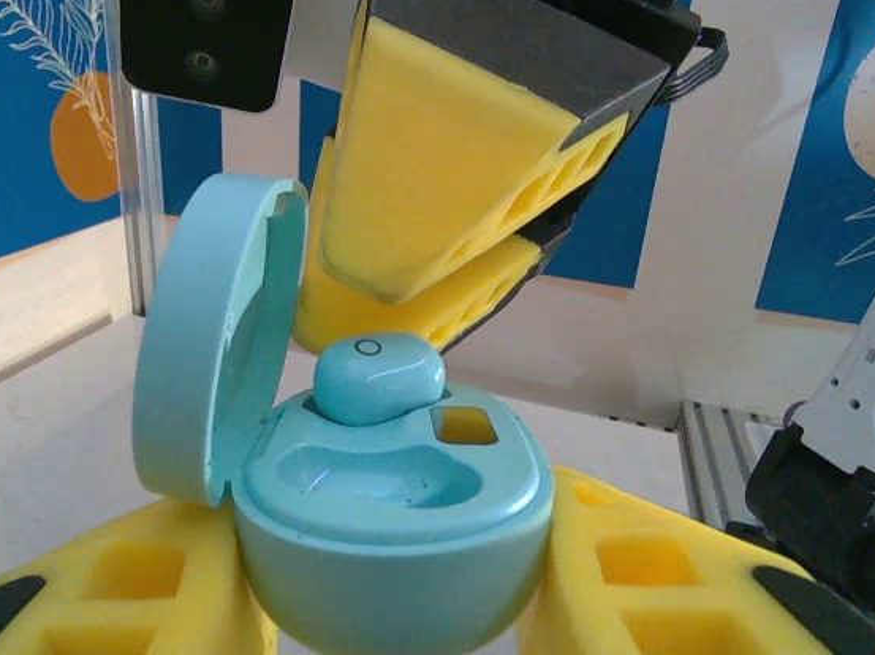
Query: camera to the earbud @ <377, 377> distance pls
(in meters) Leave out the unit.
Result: 0.087
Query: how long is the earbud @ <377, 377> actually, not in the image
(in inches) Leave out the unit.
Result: 0.8
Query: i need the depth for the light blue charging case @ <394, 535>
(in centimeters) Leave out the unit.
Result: 6.4
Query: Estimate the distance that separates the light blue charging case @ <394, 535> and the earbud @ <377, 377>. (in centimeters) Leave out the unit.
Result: 2.7
